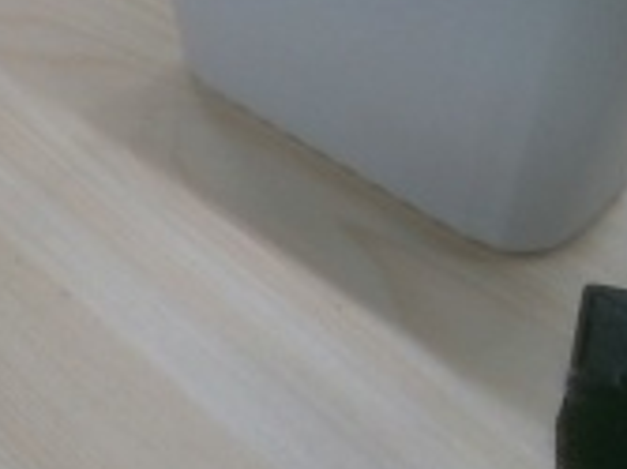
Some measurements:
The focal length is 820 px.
Q: The holder at (456,5) or the point at (110,196): which one is nearer the camera?
A: The holder at (456,5)
Q: So how far away from us is the point at (456,200) in this picture? Give it in centimetres.
A: Approximately 22.6 cm
Q: What distance separates the point at (354,80) from the camera? Give it in centimetres.
A: Approximately 21.8 cm
